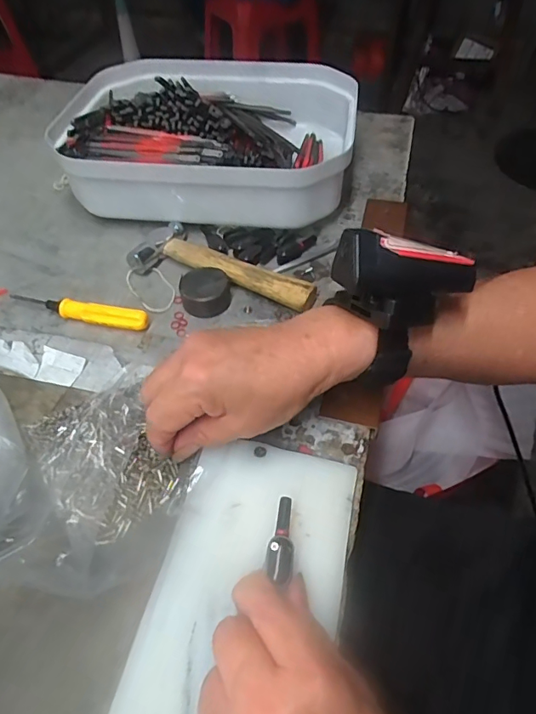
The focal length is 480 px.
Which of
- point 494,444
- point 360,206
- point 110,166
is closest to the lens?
point 110,166

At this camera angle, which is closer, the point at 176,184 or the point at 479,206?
the point at 176,184

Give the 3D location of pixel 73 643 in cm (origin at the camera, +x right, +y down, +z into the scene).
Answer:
(-9.6, 14.1, 23.8)

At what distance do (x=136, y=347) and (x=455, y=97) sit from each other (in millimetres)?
2266

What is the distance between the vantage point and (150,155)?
423 mm

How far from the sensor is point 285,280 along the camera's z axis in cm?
37.6

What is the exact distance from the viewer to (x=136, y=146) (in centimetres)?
44.0

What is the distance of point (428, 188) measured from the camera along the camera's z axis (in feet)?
5.599

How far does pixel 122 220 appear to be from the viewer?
0.448 metres

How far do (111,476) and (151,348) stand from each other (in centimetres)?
11.0

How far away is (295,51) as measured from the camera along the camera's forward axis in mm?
1695

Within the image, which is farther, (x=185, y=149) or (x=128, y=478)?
(x=185, y=149)

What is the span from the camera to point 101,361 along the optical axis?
0.350 meters

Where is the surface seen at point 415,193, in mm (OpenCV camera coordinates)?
(506, -561, 1651)

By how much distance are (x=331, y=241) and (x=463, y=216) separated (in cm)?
134.2

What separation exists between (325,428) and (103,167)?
0.916 feet

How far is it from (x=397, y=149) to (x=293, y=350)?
392mm

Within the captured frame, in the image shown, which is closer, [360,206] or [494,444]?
[360,206]

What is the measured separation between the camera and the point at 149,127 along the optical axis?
0.462 metres

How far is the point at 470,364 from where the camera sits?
288 millimetres

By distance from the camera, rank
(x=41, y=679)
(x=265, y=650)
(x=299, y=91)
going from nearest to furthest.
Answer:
(x=265, y=650) < (x=41, y=679) < (x=299, y=91)

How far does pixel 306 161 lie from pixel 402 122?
0.158 m

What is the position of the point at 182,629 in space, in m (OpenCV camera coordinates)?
(-0.042, 0.133, 0.235)
